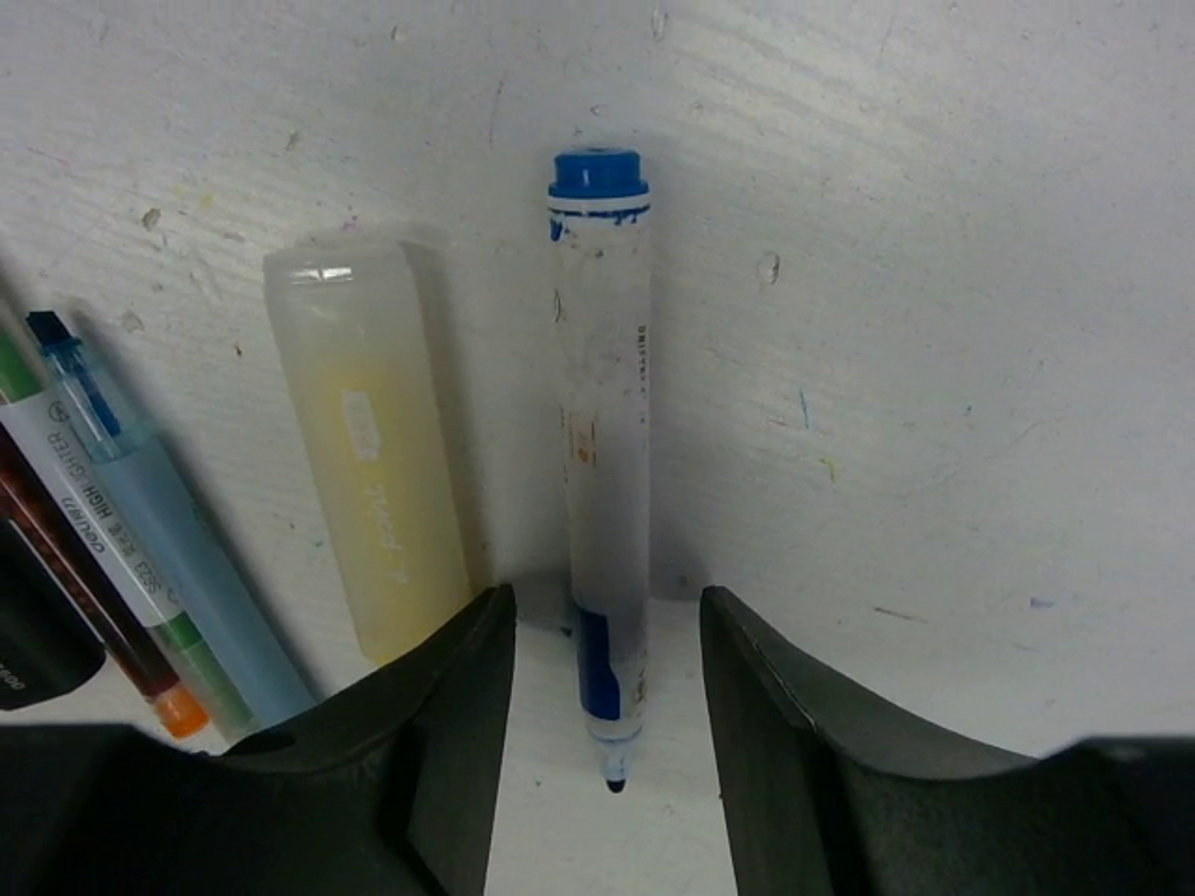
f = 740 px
Question: I'd like to know the width of the white marker. [metres] Leave out the unit.
Answer: 0.014

Question: Please report the distance between the lens and the white marker. [metres] Leave out the unit.
Answer: 0.103

Question: What's the z-distance of the yellow highlighter from the camera, in metres? Leave out the unit.
Answer: 0.121

Question: Kindly provide the distance between the yellow highlighter at (342, 303) and the white marker at (600, 200). [metres] Leave out the unit.
Answer: 0.048

